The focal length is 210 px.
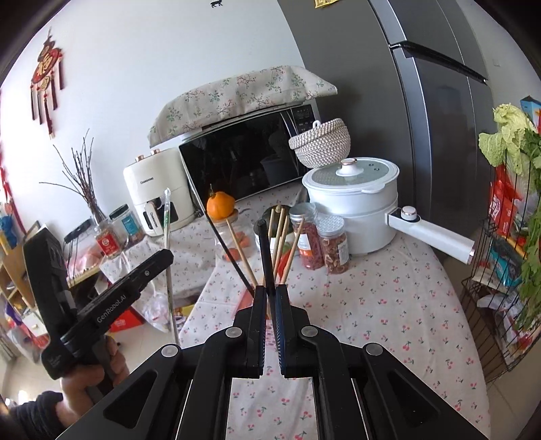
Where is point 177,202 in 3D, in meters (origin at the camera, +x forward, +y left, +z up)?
(0.673, 0.335, 0.124)

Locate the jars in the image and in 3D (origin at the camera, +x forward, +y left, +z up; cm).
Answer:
[324, 240], at (40.8, -10.5, -0.5)

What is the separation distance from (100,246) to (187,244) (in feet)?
1.27

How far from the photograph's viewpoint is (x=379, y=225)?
0.41m

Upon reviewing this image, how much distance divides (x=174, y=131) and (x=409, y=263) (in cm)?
67.7

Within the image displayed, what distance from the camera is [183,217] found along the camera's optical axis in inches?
27.63

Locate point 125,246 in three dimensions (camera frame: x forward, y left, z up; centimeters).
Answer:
(67.6, 58.2, -3.1)

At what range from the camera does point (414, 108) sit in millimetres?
376

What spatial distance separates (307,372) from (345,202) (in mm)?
369

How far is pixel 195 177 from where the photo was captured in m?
0.59

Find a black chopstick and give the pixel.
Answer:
[265, 257]

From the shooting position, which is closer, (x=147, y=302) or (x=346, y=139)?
(x=346, y=139)

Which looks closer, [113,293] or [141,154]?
[113,293]

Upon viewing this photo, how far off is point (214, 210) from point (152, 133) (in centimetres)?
28.6

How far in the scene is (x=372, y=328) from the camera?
30.8cm

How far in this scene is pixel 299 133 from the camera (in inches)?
23.93

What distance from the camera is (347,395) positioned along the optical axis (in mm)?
43

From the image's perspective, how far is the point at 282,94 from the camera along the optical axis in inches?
20.26

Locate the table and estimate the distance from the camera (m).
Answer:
[372, 305], 0.347 m

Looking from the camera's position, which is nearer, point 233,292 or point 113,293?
point 113,293
